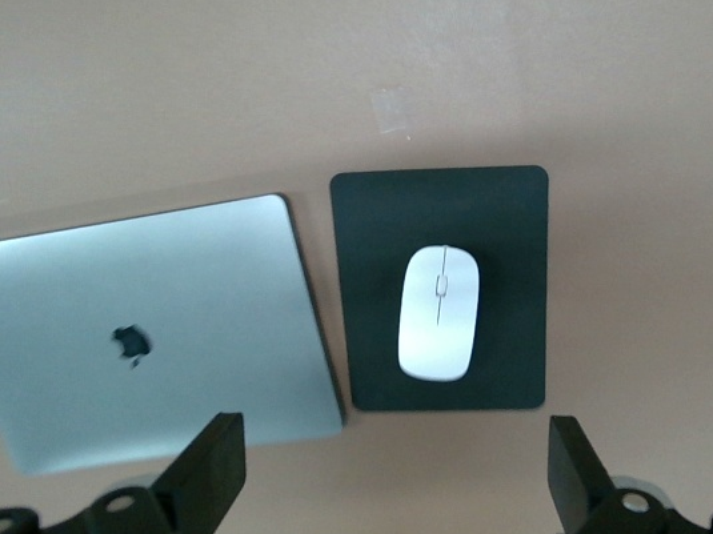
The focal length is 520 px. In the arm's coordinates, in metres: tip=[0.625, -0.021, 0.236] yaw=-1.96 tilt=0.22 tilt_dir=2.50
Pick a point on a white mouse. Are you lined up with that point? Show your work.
White mouse: pixel (443, 273)
Spot straight below the gripper: (433, 221)
Gap right in the picture ≈ 0.008 m
Gap up in the picture ≈ -0.037 m
Picture right, in the arm's axes = (cos(yaw), sin(yaw)) = (cos(-1.96), sin(-1.96)) = (-0.379, -0.925)
Picture up, in the arm's axes = (-sin(yaw), cos(yaw)) = (0.925, -0.379)
Move = gap right · picture right + gap up · picture up = 0.008 · (-0.379, -0.925) + (-0.037) · (0.925, -0.379) = (-0.037, 0.007) m
New position = tip + move = (0.625, -0.021) + (-0.037, 0.007) = (0.588, -0.014) m
Distance to move = √((-0.037)² + 0.007²) = 0.038 m
Lined up (within 0.02 m)? 0.038 ≥ 0.02, so no
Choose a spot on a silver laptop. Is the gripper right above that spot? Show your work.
Silver laptop: pixel (147, 325)
Spot straight below the gripper: (433, 221)
Gap right in the picture ≈ -0.231 m
Gap up in the picture ≈ -0.081 m
Picture right, in the arm's axes = (cos(yaw), sin(yaw)) = (cos(-1.96), sin(-1.96)) = (-0.379, -0.925)
Picture up, in the arm's axes = (-sin(yaw), cos(yaw)) = (0.925, -0.379)
Move = gap right · picture right + gap up · picture up = -0.231 · (-0.379, -0.925) + (-0.081) · (0.925, -0.379) = (0.013, 0.244) m
New position = tip + move = (0.625, -0.021) + (0.013, 0.244) = (0.638, 0.223) m
Distance to move = √(0.013² + 0.244²) = 0.244 m
Lined up (within 0.02 m)? 0.244 ≥ 0.02, so no
